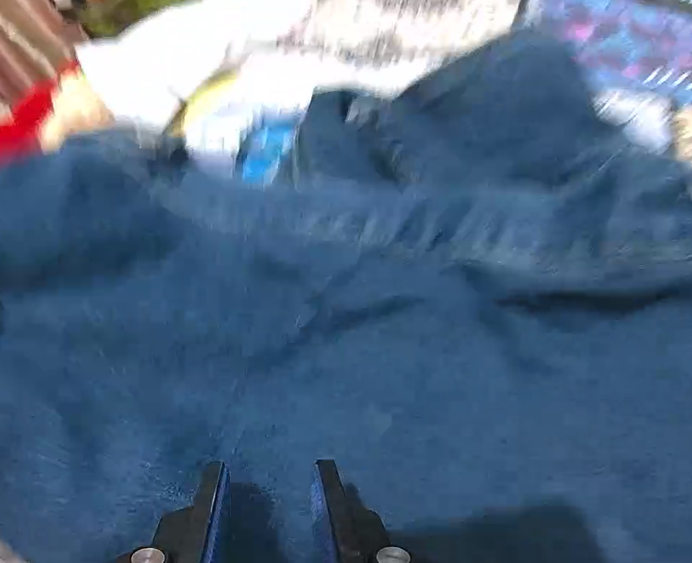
[request] Can you tell how far pixel (568, 499) is from the camera, in cm? A rough figure will do.
[reply] About 11 centimeters.
[request] What is the depth value of pixel (315, 122), in cm? A rough figure will do.
[reply] About 23 centimeters.
[request] Estimate, in the real 3D scene, the distance from pixel (547, 61) to pixel (568, 499). Report lengths in cm. A rough figure will do.
[reply] About 17 centimeters.
[request] Depth of pixel (76, 17) from the viewer, in cm? A rough figure will do.
[reply] About 116 centimeters.
[request] Depth comparison between pixel (547, 61) and pixel (164, 57): which is farther?
[reply] Pixel (164, 57).
[request] how far away is pixel (9, 106) from the camera in this shot
Report lengths in cm. A rough figure will do.
[reply] About 120 centimeters.
[request] Could you estimate how far pixel (521, 346) is from the camera, in cm? A rough figure will do.
[reply] About 14 centimeters.
[request] How far are pixel (9, 106) and pixel (521, 346) from each other, in cm? A rough figure will do.
[reply] About 181 centimeters.
